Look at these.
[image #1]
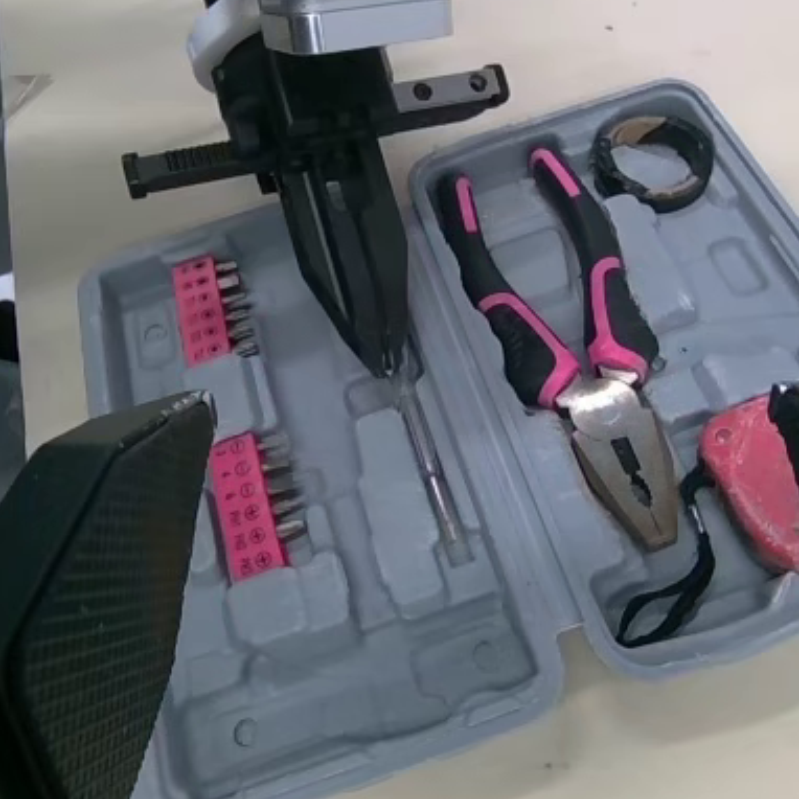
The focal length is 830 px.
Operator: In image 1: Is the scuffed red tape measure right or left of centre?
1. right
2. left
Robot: 2
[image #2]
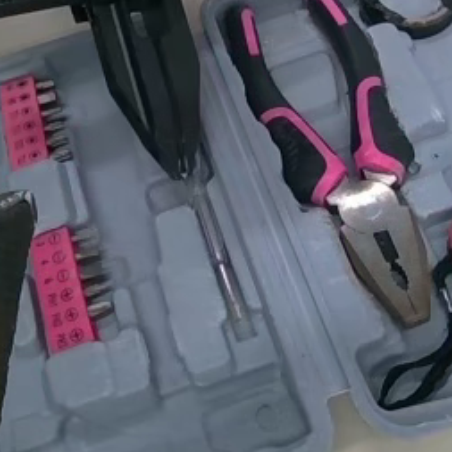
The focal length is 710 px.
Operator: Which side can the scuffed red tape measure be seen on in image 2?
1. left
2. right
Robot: 1
